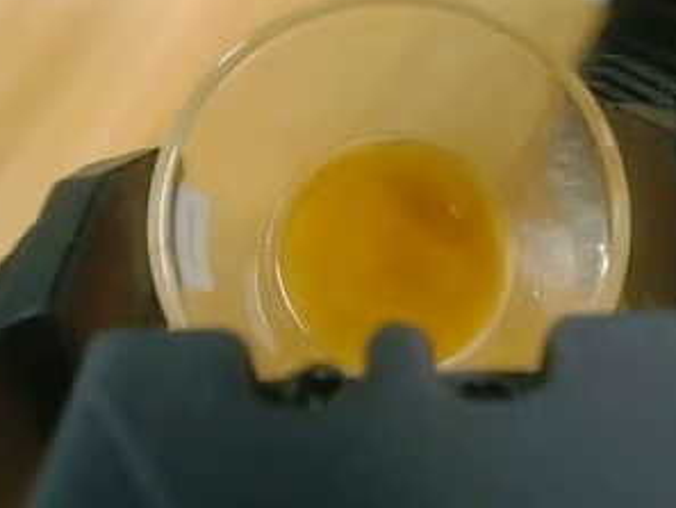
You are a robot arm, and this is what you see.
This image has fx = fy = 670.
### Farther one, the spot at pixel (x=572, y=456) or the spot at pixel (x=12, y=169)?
The spot at pixel (x=12, y=169)

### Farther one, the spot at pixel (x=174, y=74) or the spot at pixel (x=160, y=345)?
The spot at pixel (x=174, y=74)

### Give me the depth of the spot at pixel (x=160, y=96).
26.8 centimetres

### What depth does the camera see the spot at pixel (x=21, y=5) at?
28.1 centimetres

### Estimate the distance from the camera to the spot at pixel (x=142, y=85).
27.0 centimetres

